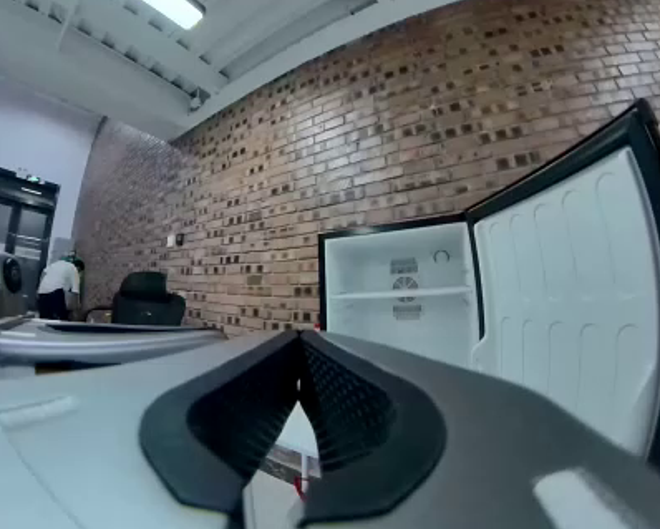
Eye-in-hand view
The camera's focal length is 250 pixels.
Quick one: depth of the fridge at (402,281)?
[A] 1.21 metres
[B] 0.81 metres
[B] 0.81 metres
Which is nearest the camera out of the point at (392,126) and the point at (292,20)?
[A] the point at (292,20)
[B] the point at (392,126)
[B] the point at (392,126)
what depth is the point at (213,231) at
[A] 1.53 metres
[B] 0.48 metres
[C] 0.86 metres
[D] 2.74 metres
[A] 1.53 metres
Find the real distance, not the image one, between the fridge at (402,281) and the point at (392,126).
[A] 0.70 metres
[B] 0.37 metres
[A] 0.70 metres
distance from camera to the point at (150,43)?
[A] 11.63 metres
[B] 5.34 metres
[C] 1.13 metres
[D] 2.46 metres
[C] 1.13 metres
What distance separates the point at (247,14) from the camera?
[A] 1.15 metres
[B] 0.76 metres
[A] 1.15 metres
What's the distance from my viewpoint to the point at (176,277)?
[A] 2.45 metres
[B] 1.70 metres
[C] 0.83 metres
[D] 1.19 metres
[B] 1.70 metres
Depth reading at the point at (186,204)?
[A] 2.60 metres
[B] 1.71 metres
[B] 1.71 metres
